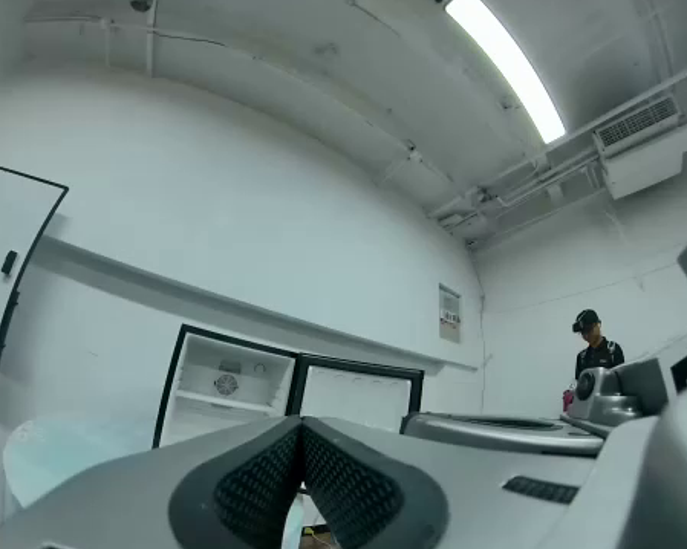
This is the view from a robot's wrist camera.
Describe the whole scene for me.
This is a wide, distorted view of a room with white walls and pipes running along the ceiling. Grey and black machine parts fill the foreground, with an open white compartment with a dark-edged door behind them. Someone in dark clothing stands on the right.
Tell me how far into the scene the fridge located at <231, 386> sits, measured from the camera. Give it in centimeters. A rough figure will do.
77
Checking: how far is the surface at <152, 227> from my camera right now? Give it in centimeters. A rough figure will do.
100
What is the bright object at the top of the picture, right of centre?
It is a long ceiling light that is switched on.
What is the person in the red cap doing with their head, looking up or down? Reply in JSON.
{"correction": "The cap is black, not red.", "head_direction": "down"}
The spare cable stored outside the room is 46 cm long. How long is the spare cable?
The spare cable is 46 cm long.
